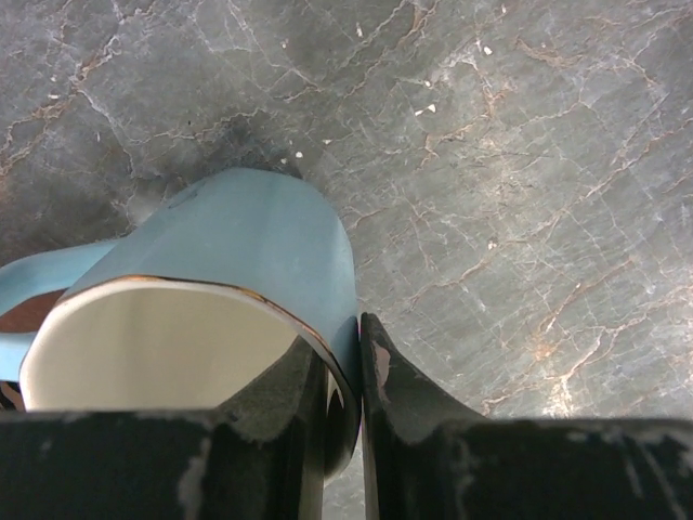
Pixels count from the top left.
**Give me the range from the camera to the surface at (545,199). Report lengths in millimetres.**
223 mm

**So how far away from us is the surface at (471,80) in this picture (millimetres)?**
197 mm

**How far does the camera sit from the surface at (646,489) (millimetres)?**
31 mm

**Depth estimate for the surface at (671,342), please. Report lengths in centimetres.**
26.7 cm

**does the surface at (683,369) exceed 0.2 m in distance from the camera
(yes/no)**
yes

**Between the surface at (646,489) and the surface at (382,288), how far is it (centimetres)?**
20.9 cm

